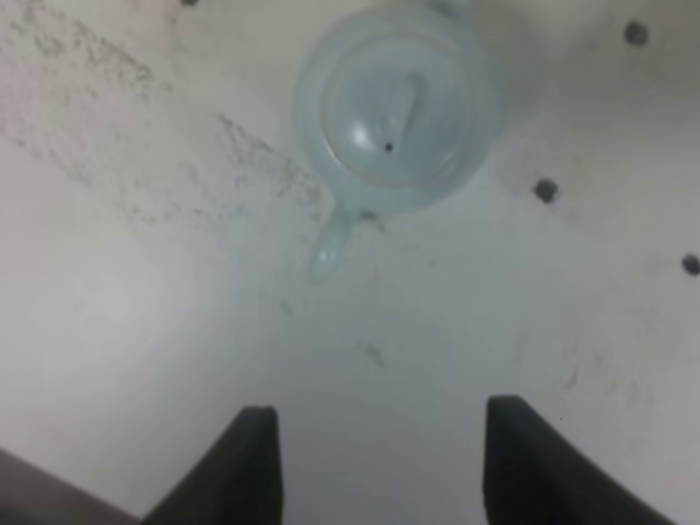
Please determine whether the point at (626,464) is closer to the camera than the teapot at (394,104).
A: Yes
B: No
B
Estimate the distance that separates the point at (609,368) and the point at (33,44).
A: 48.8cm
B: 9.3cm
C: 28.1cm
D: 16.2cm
C
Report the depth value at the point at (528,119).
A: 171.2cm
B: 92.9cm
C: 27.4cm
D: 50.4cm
C
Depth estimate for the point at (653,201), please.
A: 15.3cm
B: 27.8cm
B
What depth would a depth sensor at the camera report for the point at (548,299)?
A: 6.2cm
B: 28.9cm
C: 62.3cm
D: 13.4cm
B
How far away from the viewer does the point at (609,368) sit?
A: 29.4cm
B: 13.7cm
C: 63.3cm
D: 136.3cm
A
